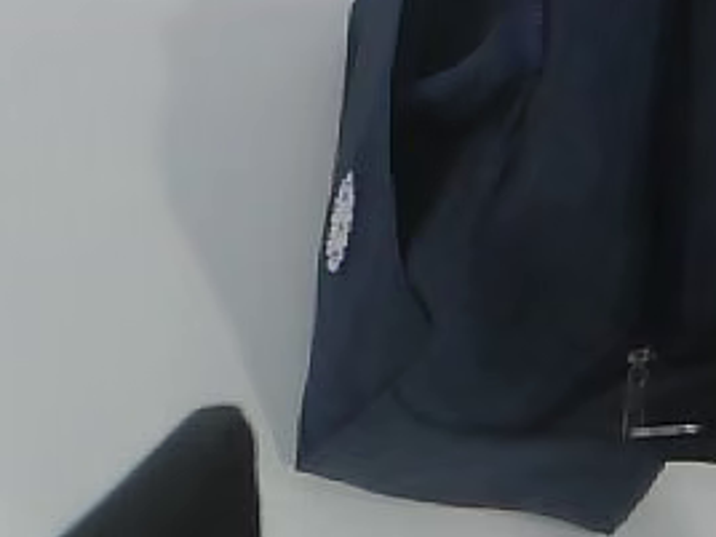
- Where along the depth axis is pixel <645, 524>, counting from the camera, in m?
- 0.482 meters
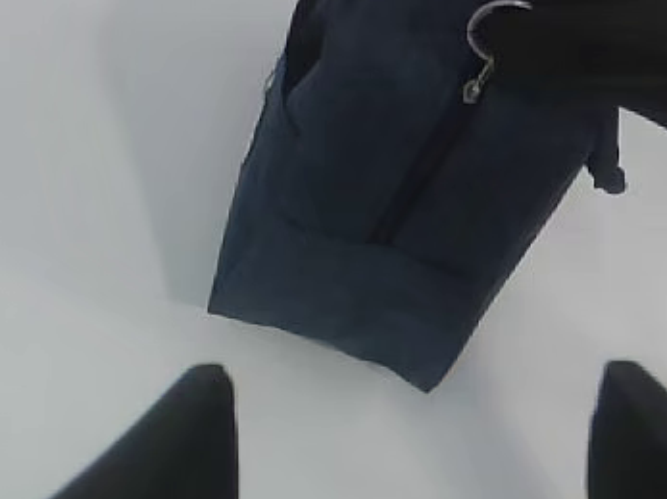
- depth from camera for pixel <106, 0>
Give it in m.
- 0.558 meters
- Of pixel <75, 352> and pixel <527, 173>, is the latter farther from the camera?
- nope
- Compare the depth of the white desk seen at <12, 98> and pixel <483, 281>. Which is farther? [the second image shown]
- the white desk seen at <12, 98>
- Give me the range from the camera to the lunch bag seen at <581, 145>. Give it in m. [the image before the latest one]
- 0.292 meters
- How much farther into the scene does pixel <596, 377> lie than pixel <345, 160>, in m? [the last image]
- 0.174 meters
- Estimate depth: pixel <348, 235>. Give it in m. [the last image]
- 0.374 meters
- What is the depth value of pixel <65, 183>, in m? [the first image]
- 0.494 meters
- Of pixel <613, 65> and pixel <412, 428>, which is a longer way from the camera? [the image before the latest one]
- pixel <412, 428>
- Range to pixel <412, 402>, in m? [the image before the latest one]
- 0.361 meters
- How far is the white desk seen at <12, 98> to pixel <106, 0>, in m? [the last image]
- 0.090 meters
